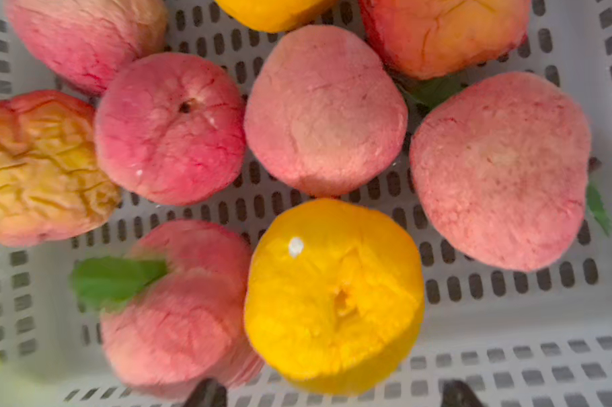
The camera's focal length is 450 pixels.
Input: Viewing this photo on a small screen that starts at the top and scrolls down, which of the rounded orange-pink peach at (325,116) or the yellow fruit at (335,279) comes into view last?
Output: the yellow fruit
Input: If the screen darkens row by row starting at the bottom, which of the yellow fruit at (335,279) or the rounded orange-pink peach goes dark first?
Output: the yellow fruit
